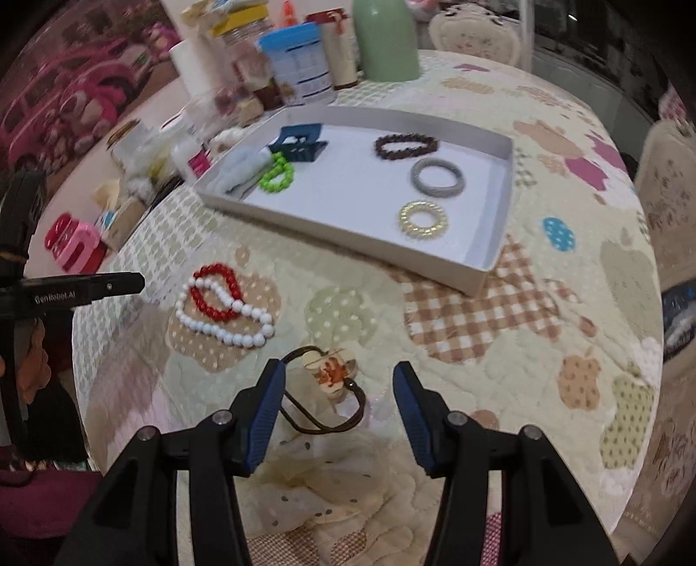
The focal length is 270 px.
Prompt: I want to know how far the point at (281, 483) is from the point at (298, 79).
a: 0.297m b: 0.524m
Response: b

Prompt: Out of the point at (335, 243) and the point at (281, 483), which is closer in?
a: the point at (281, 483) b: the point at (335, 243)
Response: a

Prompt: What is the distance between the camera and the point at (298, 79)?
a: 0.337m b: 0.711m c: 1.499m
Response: a

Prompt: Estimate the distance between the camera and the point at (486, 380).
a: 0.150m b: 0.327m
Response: a

